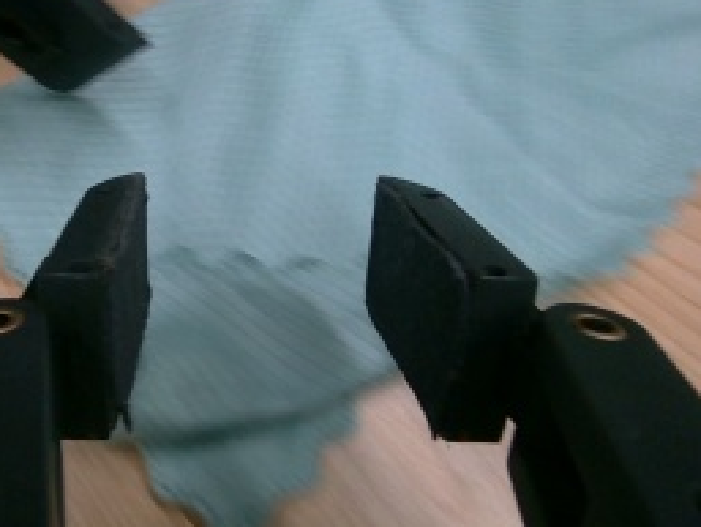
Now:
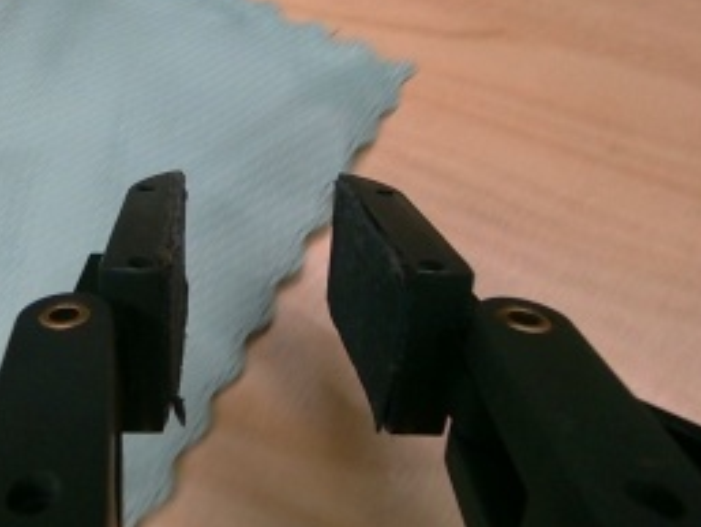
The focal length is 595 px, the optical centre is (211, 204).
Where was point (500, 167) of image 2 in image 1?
out of view
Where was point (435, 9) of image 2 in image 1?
out of view
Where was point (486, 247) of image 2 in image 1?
out of view
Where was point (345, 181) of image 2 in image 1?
on the gripper
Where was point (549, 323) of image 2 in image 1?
on the gripper
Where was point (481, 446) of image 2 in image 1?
on the gripper
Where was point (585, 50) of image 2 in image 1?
out of view
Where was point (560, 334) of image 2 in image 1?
on the gripper
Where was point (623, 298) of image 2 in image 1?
out of view
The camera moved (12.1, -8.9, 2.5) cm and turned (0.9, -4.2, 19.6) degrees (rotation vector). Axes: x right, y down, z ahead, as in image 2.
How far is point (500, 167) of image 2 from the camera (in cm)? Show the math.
In image 1: out of view, so can't triangulate
Depth ~ 13.9 cm
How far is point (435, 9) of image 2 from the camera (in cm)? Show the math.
In image 1: out of view, so can't triangulate
Depth ~ 16.7 cm
